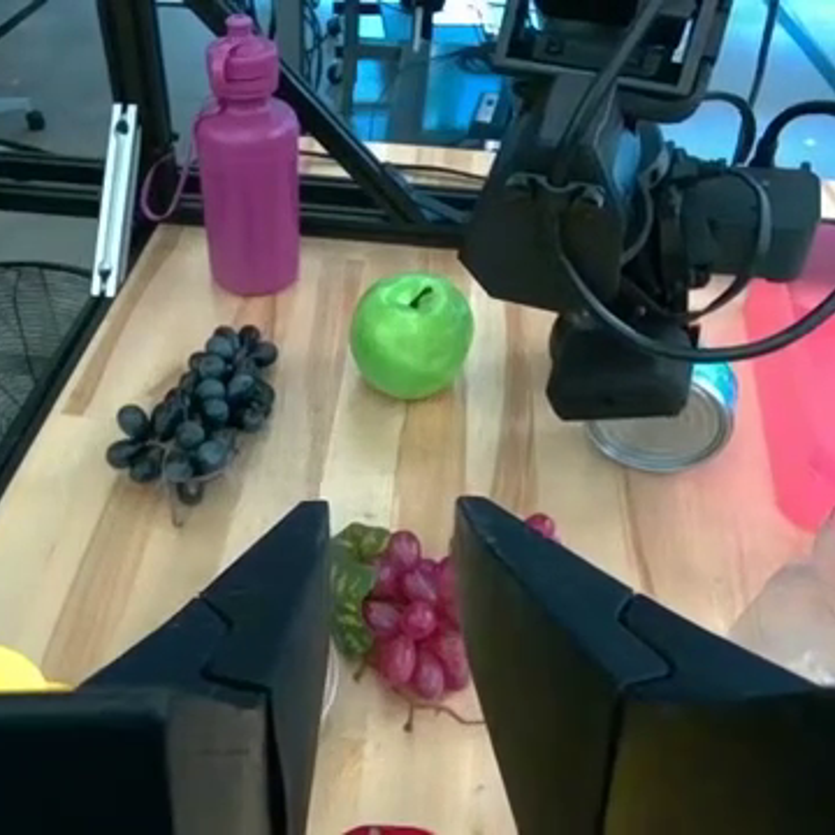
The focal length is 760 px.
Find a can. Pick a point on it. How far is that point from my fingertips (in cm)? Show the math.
Where the fingertips would meet: pixel (408, 541), depth: about 10.9 cm
Can: pixel (655, 444), depth: about 44.3 cm
Ahead = object depth - fingertip depth = 44.3 - 10.9 = 33.4 cm
Right of the fingertips: about 17.8 cm
Down from the fingertips: about 0.0 cm
Distance = sqrt(ahead^2 + right^2 + down^2) = sqrt(33.4^2 + 17.8^2 + 0.0^2) = 37.8 cm
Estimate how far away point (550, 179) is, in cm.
27.1
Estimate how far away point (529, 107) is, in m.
0.30
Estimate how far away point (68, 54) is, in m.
3.00
